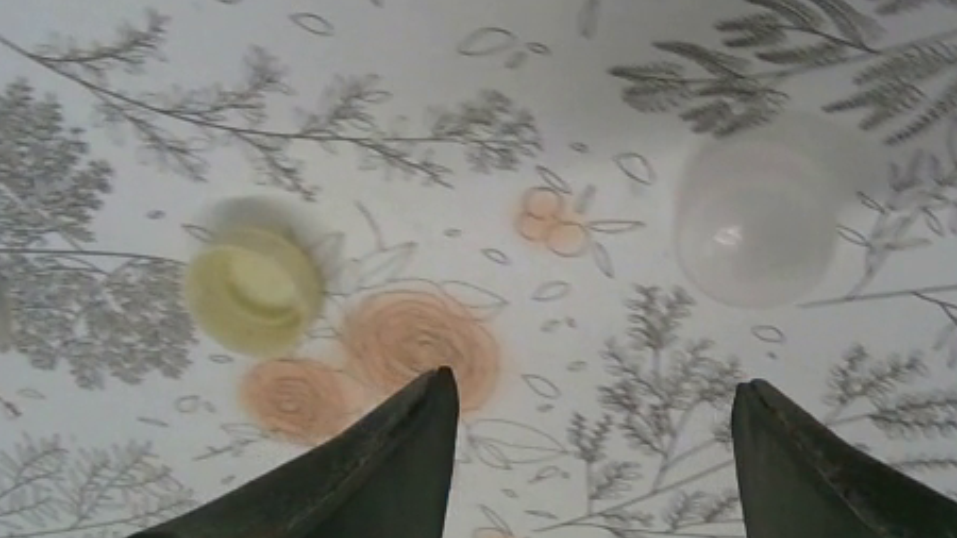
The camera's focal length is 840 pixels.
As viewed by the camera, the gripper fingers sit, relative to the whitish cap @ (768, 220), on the left.
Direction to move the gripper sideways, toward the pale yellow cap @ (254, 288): left.
